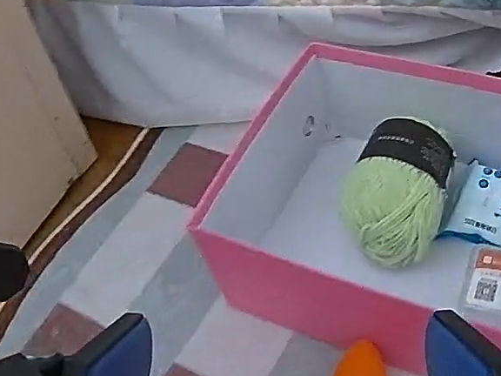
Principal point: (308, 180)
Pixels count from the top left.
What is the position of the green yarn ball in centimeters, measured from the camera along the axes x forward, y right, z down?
(46.3, 7.3, 1.5)
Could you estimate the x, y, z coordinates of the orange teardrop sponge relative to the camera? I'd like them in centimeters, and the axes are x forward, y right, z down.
(41.1, 4.7, 12.7)
